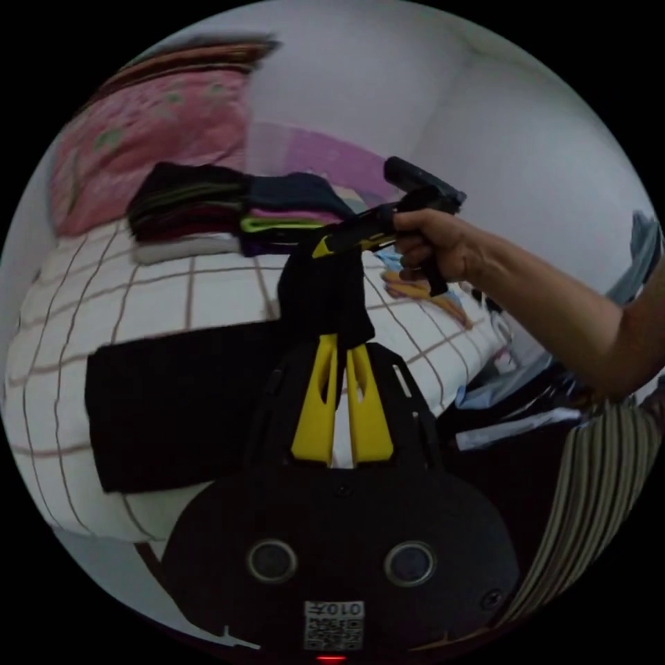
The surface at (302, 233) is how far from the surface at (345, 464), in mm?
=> It's about 733 millimeters.
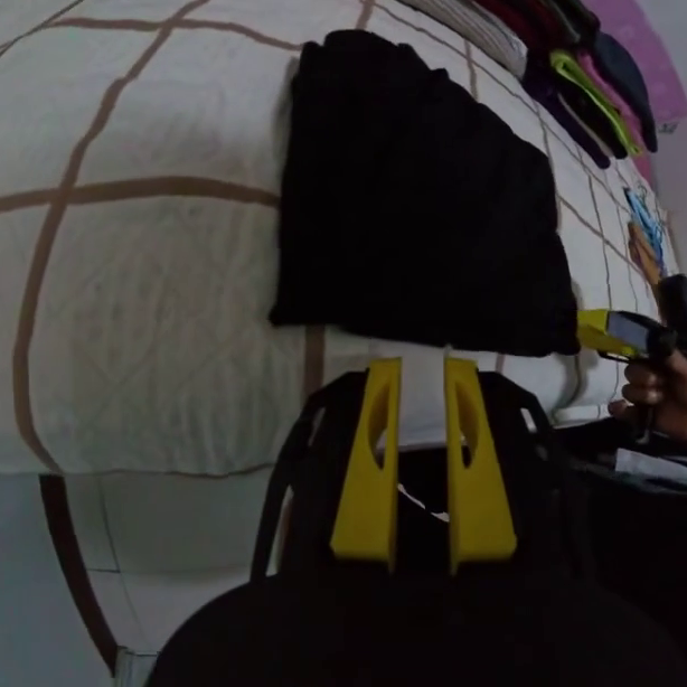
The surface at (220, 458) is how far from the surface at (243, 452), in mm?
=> It's about 18 millimeters.
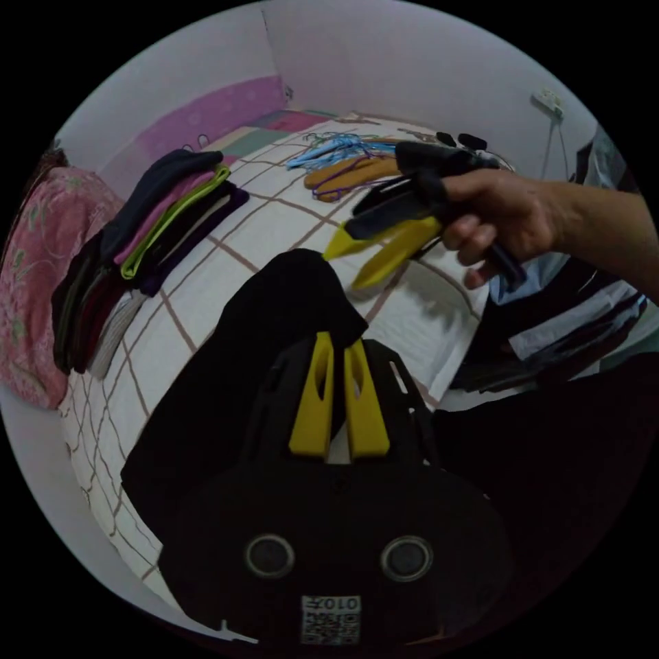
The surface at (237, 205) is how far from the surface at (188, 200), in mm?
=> It's about 174 millimeters.
